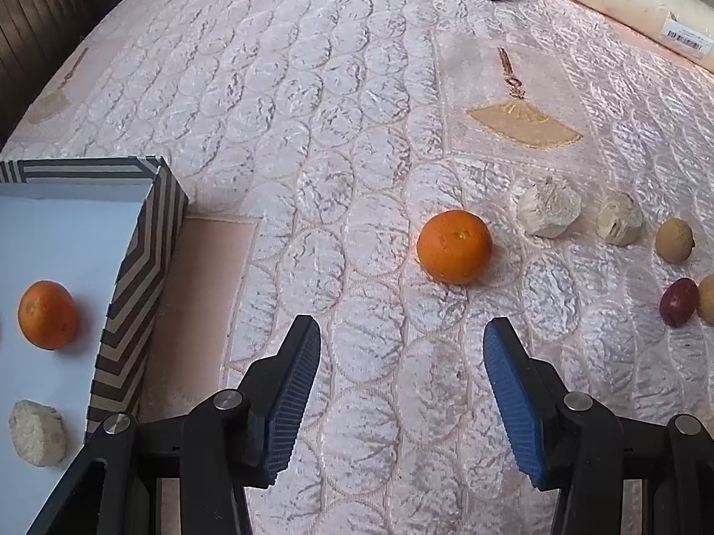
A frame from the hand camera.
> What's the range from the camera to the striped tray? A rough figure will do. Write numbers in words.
fourteen centimetres
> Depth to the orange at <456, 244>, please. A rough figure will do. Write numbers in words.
sixteen centimetres
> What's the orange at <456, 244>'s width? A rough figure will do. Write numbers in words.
three centimetres
